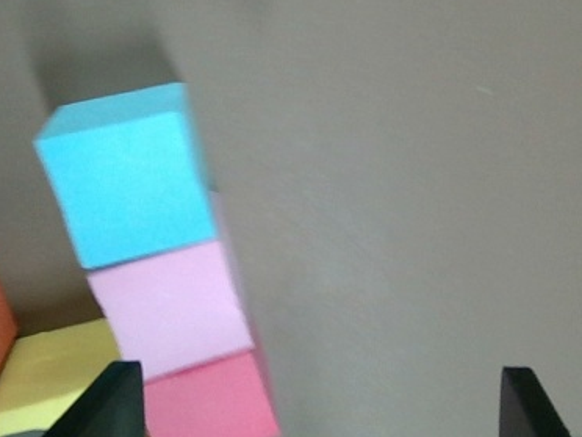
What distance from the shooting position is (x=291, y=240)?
35.5 centimetres

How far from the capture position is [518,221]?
0.374 meters

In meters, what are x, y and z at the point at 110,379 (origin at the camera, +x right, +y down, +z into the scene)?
(-0.040, 0.036, 0.146)

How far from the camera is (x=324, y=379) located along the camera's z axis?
0.400m

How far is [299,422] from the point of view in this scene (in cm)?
41.1

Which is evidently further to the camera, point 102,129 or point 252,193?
point 252,193

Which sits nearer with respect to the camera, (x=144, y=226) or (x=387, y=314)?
(x=144, y=226)

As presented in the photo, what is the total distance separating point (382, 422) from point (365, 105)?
22.4cm

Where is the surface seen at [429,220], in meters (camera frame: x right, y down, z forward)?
(0.084, 0.001, 0.364)

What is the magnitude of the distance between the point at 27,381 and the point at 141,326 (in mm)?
76

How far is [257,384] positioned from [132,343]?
6.5 cm

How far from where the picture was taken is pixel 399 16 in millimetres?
310

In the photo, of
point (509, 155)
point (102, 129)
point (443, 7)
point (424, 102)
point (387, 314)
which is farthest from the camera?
point (387, 314)

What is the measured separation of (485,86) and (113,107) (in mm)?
200

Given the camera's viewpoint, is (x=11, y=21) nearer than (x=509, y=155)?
Yes

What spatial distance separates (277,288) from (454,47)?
17.2cm

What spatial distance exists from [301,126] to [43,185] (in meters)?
0.134

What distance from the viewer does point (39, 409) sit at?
0.307m

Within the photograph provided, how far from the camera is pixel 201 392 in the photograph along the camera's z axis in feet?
1.010

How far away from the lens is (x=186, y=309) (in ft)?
0.948

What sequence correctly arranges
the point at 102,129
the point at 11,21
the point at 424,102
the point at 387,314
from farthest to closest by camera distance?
the point at 387,314, the point at 424,102, the point at 11,21, the point at 102,129

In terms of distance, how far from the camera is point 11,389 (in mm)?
319

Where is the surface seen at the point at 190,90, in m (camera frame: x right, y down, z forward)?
(-0.051, -0.065, 0.311)
